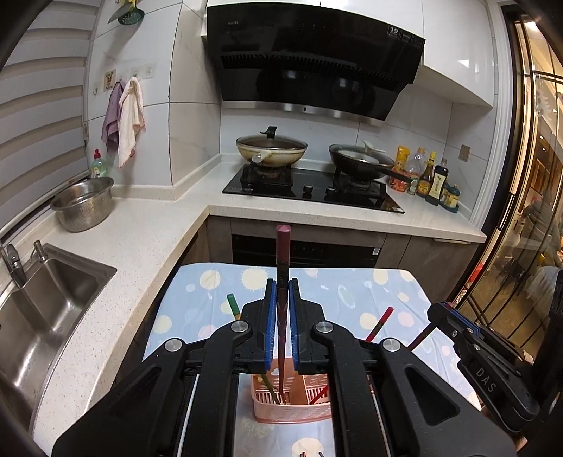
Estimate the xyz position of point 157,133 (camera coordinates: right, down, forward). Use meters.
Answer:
(-0.422, -0.321, 0.596)

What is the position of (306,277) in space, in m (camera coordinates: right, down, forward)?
(0.060, 0.121, 0.516)

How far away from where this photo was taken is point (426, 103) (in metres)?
0.957

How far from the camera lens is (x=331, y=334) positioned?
0.070 meters

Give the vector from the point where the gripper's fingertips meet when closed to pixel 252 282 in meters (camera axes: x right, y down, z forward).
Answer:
(-0.069, 0.093, 0.364)

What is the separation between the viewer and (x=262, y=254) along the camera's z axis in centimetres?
82.9

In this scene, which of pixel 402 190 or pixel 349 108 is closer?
pixel 349 108

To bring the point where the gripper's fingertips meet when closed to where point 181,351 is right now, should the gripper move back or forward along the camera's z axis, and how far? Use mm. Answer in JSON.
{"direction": "back", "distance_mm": 72}

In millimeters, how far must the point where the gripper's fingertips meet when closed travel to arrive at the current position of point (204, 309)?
356

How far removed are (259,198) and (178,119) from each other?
42.8cm

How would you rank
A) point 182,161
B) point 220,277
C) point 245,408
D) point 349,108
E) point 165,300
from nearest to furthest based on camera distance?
point 245,408 → point 165,300 → point 220,277 → point 182,161 → point 349,108

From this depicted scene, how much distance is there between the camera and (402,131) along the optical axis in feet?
3.516

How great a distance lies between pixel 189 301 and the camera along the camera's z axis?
42.8 cm

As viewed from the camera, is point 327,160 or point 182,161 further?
point 327,160

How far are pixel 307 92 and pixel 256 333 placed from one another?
1106 mm

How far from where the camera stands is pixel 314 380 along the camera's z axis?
26.6 cm

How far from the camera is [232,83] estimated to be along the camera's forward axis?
2.888 feet

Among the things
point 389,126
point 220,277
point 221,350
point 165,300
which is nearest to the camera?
point 221,350

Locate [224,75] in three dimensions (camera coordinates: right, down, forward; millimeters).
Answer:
(-279, -740, 834)

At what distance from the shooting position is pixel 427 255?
31.93 inches

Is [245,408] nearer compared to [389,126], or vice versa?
[245,408]

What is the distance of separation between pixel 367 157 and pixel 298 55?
534 mm

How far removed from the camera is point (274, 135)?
869mm

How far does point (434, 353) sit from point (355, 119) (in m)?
1.108

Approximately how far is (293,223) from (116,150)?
28.76 inches

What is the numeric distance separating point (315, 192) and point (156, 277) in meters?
0.682

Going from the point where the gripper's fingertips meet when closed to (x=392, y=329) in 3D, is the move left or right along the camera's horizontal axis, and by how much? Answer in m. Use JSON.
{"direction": "right", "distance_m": 0.251}
